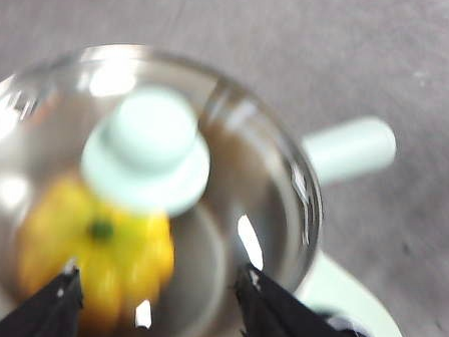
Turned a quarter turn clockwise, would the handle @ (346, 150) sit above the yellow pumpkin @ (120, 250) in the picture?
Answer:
no
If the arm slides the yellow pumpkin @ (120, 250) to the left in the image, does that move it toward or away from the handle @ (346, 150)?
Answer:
away from
